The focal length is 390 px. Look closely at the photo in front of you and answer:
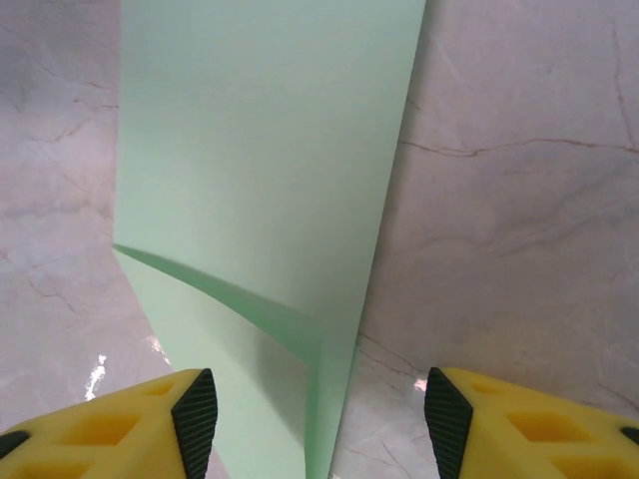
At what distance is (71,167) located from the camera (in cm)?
14.6

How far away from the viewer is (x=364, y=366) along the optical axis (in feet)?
0.333

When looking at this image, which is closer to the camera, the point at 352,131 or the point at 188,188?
the point at 352,131

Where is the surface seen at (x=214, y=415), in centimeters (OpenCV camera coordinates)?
(-2.4, 4.2, 9.4)

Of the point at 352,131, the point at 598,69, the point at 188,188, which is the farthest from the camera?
the point at 188,188

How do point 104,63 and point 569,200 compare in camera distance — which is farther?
point 104,63

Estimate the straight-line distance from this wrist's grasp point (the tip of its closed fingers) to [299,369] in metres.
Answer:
0.020

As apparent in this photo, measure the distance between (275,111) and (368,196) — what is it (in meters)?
0.034

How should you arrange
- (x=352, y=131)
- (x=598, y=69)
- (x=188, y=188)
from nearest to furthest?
(x=598, y=69) < (x=352, y=131) < (x=188, y=188)

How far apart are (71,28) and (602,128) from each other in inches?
6.35

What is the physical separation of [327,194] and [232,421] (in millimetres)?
81

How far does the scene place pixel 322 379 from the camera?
108 millimetres

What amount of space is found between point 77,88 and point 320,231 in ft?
0.351

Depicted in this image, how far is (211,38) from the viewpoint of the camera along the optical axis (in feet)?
0.358

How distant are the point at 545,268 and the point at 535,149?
0.024 m

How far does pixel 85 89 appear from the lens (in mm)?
137

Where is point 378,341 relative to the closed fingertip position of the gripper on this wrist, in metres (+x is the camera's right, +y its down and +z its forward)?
(0.015, -0.010, 0.006)

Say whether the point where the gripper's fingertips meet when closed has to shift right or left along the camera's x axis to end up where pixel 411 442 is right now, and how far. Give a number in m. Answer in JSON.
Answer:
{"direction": "right", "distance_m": 0.023}

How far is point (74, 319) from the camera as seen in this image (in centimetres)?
16.0

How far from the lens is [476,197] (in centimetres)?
8.4

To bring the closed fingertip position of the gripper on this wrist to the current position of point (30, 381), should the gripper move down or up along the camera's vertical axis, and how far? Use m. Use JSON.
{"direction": "down", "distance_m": 0.031}

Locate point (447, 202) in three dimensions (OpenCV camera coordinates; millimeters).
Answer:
(29, -9, 86)

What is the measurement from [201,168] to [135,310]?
61 millimetres

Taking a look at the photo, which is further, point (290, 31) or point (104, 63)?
point (104, 63)

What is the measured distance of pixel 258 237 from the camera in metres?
0.111

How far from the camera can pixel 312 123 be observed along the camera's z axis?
0.324 ft

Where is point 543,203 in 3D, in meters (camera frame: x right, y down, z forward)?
(0.046, -0.008, 0.078)
